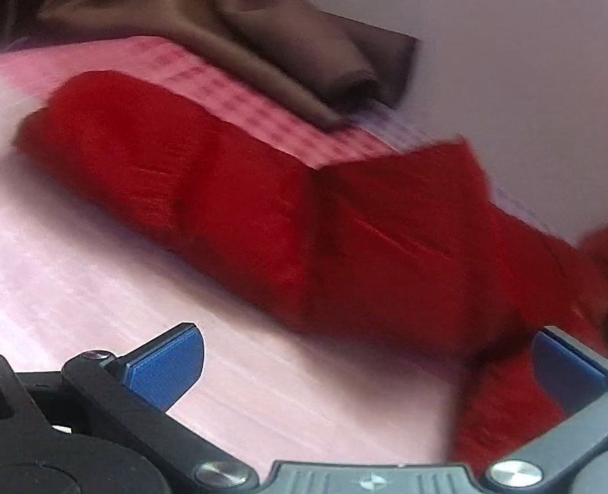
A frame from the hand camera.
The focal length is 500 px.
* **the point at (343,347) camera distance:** 270mm
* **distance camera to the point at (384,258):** 292mm
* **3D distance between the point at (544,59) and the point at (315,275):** 458mm
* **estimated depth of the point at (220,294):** 254mm
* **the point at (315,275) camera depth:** 282mm
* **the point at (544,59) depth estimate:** 537mm
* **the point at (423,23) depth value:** 578mm
